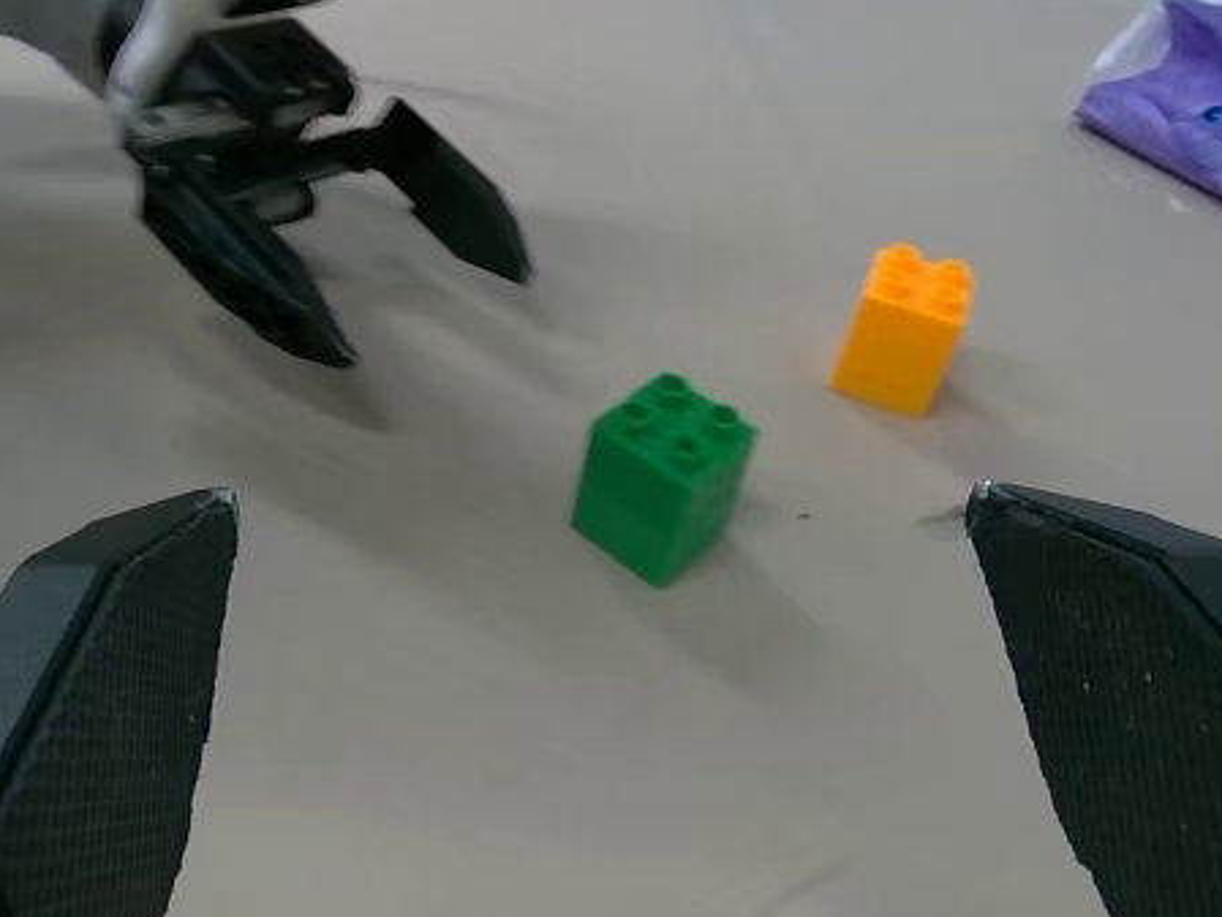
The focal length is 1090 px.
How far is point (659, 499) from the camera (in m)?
0.25
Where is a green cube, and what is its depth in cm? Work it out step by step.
Pixel: (665, 466)
Edges: (607, 549), (713, 404)
Size in pixels = sqrt((713 - 607)^2 + (549 - 404)^2) = 180 px
Physical size: about 4.5 cm
Distance from the camera = focal length * physical size / size in pixels = 1090 * 4.5 / 180 = 27.2 cm
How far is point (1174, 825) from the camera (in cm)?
7.2
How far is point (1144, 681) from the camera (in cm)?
7.6
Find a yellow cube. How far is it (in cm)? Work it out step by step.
Pixel: (913, 314)
Edges: (880, 403), (930, 262)
Size in pixels = sqrt((930 - 880)^2 + (403 - 262)^2) = 150 px
Physical size: about 4.5 cm
Distance from the camera = focal length * physical size / size in pixels = 1090 * 4.5 / 150 = 32.7 cm
